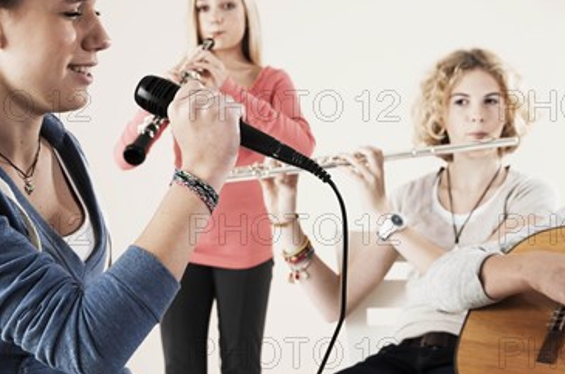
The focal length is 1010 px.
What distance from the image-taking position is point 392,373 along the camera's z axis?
198 centimetres

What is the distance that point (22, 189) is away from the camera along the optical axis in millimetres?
1212

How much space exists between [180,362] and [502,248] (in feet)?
3.17

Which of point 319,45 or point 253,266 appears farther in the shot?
point 319,45

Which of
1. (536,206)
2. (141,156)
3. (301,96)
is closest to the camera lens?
(141,156)

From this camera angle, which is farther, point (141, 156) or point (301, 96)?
point (301, 96)

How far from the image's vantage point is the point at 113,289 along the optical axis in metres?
1.01

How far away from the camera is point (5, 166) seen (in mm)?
1205

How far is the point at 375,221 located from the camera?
7.30ft

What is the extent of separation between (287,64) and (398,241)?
4.59ft

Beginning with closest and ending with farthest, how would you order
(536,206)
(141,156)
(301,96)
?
(141,156) → (536,206) → (301,96)

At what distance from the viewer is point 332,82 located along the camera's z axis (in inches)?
133

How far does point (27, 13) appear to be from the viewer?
1.16 meters

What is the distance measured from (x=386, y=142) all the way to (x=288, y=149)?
2219mm

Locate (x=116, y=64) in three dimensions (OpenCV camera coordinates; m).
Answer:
(-0.57, -0.42, 3.46)

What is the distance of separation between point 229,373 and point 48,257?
1473 mm

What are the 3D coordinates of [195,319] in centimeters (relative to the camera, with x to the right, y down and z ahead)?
(-21, 32, 248)

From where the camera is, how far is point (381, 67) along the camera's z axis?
11.0 feet

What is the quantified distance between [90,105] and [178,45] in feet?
1.20

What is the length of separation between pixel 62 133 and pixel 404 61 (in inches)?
84.3

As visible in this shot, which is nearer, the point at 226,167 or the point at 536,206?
the point at 226,167

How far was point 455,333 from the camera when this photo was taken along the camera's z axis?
6.60 feet

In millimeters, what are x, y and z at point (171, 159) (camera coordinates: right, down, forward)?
(-376, -92, 3429)
